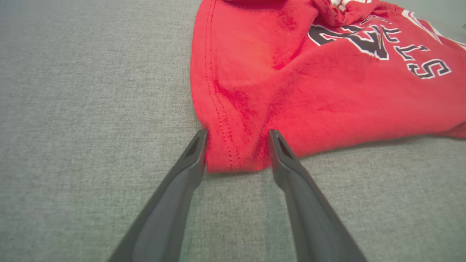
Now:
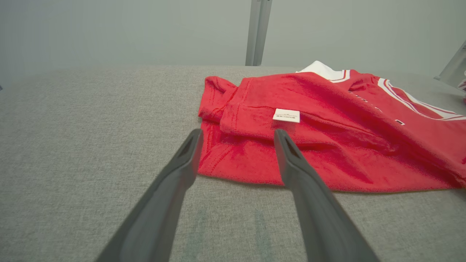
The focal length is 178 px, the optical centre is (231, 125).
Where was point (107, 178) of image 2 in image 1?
[88, 73]
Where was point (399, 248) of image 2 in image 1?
[419, 158]
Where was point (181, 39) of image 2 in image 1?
out of view
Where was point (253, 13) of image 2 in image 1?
out of view
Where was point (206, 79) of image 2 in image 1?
out of view
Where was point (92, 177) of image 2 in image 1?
[70, 71]
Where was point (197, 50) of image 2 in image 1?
out of view
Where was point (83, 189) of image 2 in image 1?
[60, 82]
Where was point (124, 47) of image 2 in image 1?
out of view
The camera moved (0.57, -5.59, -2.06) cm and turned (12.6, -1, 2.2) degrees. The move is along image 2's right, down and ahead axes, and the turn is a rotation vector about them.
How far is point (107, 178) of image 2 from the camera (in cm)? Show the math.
Match in image 1: (88, 73)
Lens distortion: too large to triangulate
Depth ≈ 16.2 cm
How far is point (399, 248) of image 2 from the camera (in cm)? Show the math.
Match in image 1: (419, 158)
Lens distortion: too large to triangulate
Depth ≈ 13.7 cm
